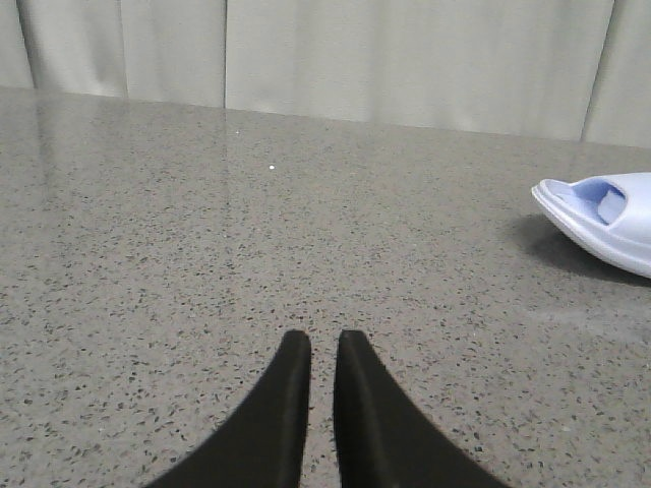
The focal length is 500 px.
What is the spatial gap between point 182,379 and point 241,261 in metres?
0.10

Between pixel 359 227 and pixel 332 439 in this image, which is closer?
pixel 332 439

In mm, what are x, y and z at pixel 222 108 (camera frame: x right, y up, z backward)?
(-129, 143, -622)

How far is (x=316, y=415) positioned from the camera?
0.20 meters

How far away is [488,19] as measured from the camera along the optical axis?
1.867ft

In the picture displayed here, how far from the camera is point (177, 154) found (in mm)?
462

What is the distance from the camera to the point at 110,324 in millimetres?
239

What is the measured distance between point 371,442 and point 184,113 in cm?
56.6

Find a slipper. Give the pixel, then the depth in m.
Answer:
(604, 214), 0.328 m

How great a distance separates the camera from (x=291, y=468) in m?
0.07

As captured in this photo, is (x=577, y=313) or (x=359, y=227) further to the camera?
(x=359, y=227)

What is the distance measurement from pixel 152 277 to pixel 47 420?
10.0 centimetres

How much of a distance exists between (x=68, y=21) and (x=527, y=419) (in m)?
0.64

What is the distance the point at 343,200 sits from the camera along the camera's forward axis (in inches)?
15.61

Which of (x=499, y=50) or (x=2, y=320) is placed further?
(x=499, y=50)

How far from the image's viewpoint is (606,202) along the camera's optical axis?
33.1 cm

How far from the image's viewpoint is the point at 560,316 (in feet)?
0.91

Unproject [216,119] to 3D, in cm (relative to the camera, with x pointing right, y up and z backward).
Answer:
(-12.6, 11.9, -57.5)
